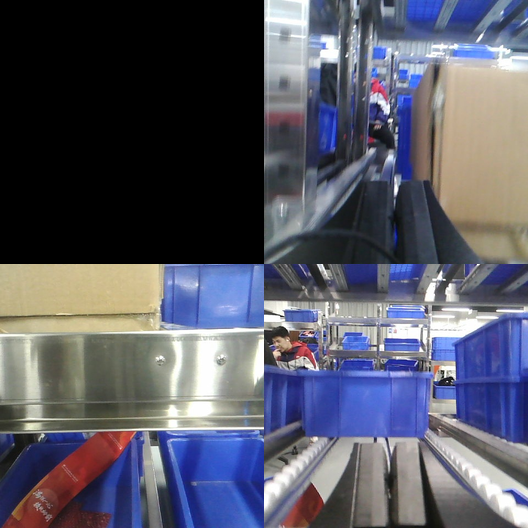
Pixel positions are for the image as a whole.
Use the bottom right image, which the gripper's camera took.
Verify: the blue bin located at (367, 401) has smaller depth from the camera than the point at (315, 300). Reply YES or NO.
YES
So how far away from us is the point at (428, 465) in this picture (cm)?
approximately 9.8 cm
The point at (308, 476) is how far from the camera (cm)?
approximately 48.0 cm
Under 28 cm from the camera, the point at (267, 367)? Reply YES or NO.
NO
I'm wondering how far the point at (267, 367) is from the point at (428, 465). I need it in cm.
approximately 58.8 cm
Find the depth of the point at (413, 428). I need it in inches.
approximately 29.0 in
